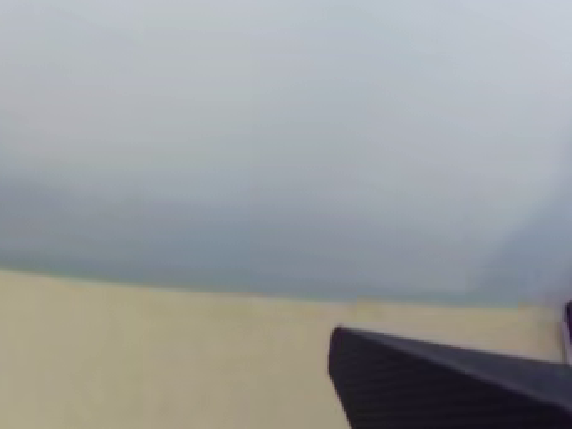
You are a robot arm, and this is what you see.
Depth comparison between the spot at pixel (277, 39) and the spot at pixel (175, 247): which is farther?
Between the spot at pixel (277, 39) and the spot at pixel (175, 247), the greater distance from the camera belongs to the spot at pixel (175, 247).
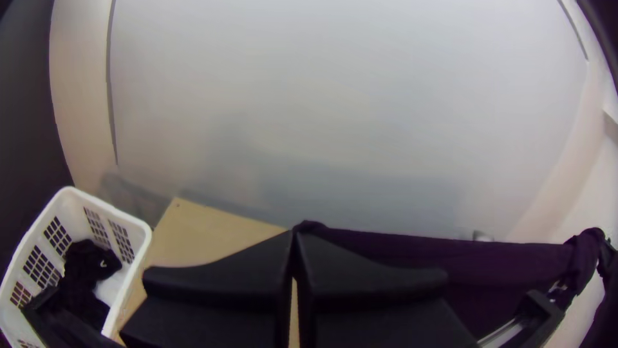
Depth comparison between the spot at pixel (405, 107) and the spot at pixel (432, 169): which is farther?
Between the spot at pixel (405, 107) and the spot at pixel (432, 169), the greater distance from the camera belongs to the spot at pixel (432, 169).
